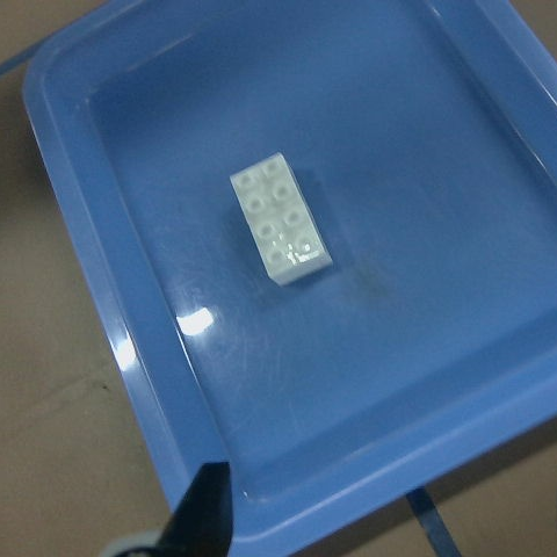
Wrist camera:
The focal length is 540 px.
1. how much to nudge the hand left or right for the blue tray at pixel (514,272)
Right 2.8 in.
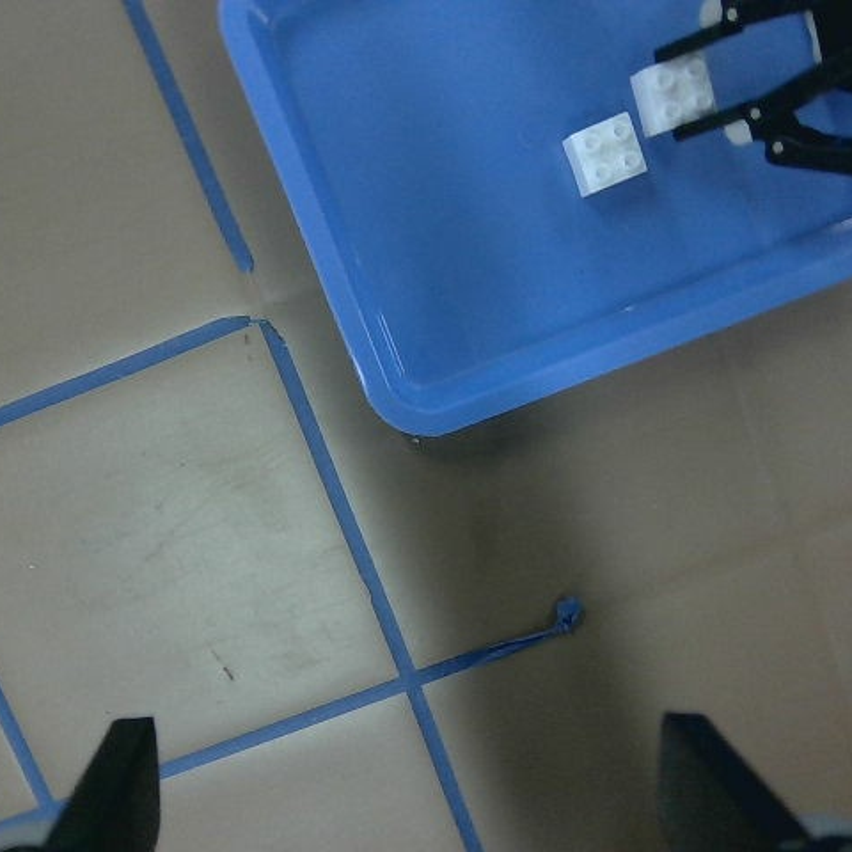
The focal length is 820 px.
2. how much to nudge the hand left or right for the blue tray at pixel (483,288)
Right 2.6 in.
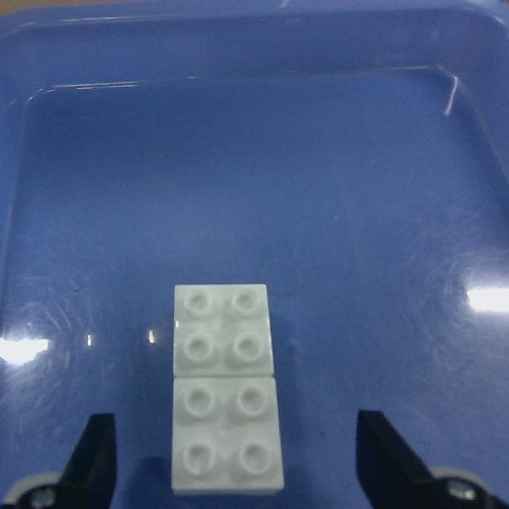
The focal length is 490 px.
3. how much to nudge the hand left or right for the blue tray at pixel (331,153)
Right 1.9 in.
